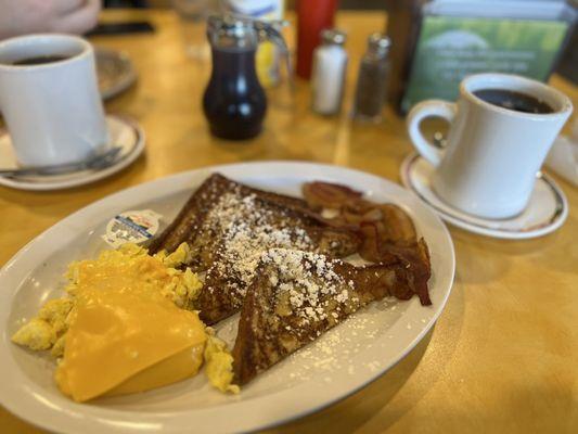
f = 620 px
<question>how far behind the scrambled egg at pixel (118, 310), depth-wise, is the french toast slice at pixel (243, 239)?</question>
<answer>6.9 cm</answer>
<question>How far does the melted cheddar cheese slice at pixel (127, 343) lie from the point of view of this shot?</question>
<answer>34.4 cm</answer>
<question>How far away does the point at (74, 187) sit from the point where this was shot?</question>
<answer>48.5 cm</answer>
<question>Please give distance of the french toast slice at pixel (243, 239) from the white saucer at pixel (509, 228).</question>
<answer>20.3 cm</answer>
<question>The point at (234, 304) vs the white saucer at pixel (509, 228), which is nearer the lens?</question>
<answer>the point at (234, 304)</answer>
<question>Estimate depth: the white coffee cup at pixel (490, 145).</question>
<answer>44.6 cm</answer>
